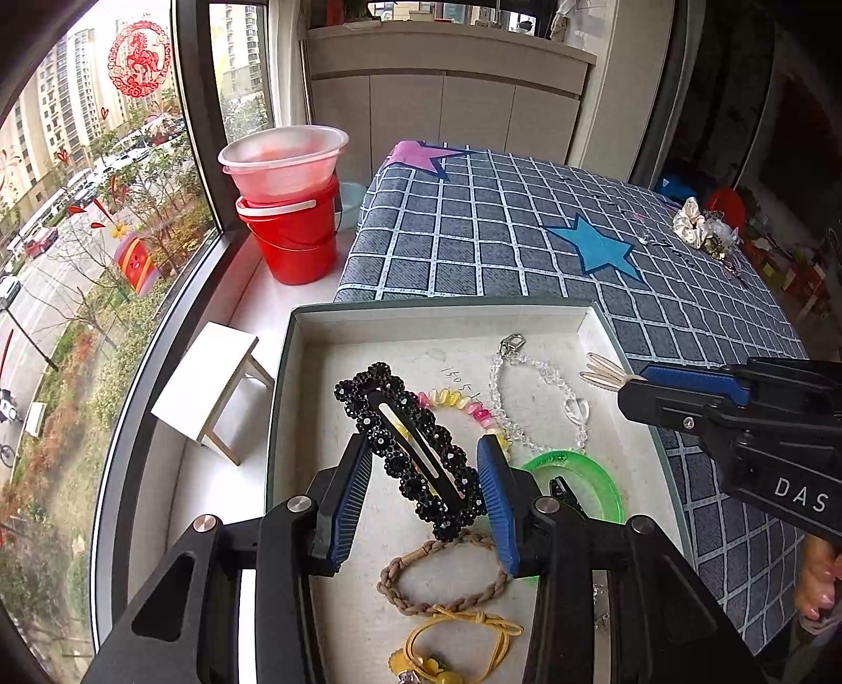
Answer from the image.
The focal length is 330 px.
(1) What's the z-distance of the tray from the camera (m)? Reply in plain English.
Solution: The distance between the lens and the tray is 0.207 m.
(2) What's the minimum gripper opening that fits around the black beaded hair clip (m)? Reply in plain English.
Solution: Side to side, the width of the black beaded hair clip is about 0.027 m.
(3) how far away is the black beaded hair clip from the camera in this shot
Give it in m. Reply in plain English.
Solution: The black beaded hair clip is at a depth of 0.134 m.
